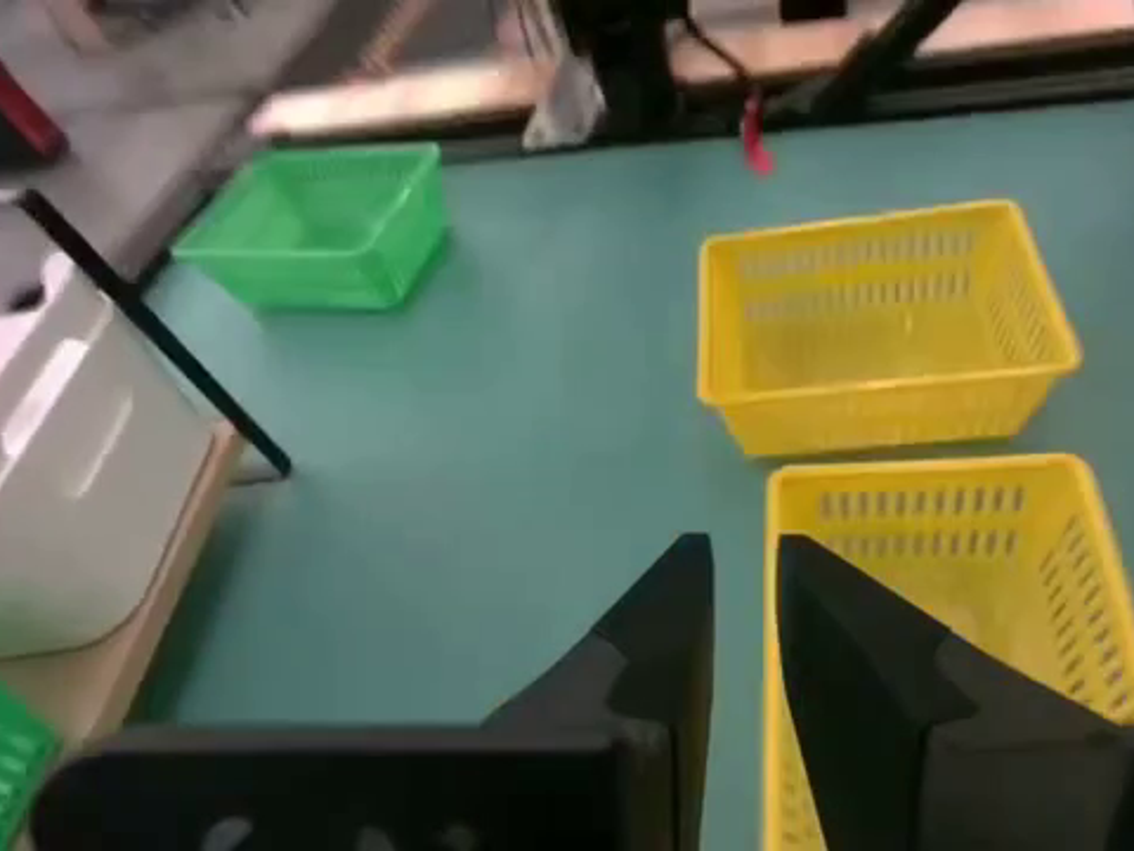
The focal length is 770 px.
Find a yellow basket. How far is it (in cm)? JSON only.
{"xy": [981, 533], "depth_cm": 29.8}
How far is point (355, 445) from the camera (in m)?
0.42
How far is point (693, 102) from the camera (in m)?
0.57
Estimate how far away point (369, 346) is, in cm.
47.1
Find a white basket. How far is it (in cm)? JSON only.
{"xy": [62, 436], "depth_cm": 28.9}
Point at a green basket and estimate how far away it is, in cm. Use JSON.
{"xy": [308, 225], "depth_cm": 55.7}
